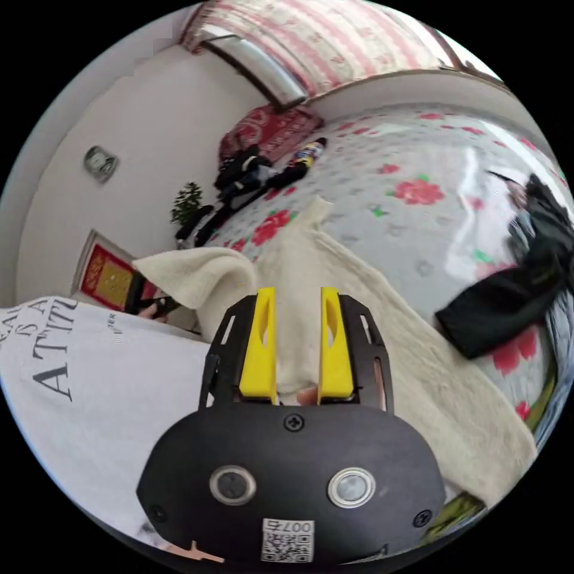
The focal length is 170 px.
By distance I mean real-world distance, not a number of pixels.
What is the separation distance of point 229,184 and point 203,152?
1.190 m

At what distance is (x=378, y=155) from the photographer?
538 millimetres

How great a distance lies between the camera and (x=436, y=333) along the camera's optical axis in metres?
0.211

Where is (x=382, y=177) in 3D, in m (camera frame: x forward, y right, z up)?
(0.457, 0.331, 0.405)

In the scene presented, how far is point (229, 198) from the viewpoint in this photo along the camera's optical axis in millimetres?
1077

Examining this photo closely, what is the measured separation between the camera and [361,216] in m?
0.429

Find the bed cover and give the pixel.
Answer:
[418,155]

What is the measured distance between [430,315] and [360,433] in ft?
0.962

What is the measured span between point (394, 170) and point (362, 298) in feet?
1.741

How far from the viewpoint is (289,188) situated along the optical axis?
83.3 cm

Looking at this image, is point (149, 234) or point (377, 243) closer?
point (377, 243)

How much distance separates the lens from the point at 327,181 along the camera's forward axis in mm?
643

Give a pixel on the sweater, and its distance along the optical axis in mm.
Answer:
[412,353], 223 mm

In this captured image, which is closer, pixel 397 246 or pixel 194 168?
pixel 397 246

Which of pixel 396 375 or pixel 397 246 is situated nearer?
pixel 396 375

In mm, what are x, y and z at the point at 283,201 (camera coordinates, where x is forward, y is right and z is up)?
(779, -27, 461)

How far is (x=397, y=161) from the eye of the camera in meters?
0.453

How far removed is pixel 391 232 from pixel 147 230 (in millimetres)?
2368

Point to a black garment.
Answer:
(508, 299)

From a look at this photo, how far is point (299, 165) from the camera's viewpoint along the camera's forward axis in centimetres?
81.1
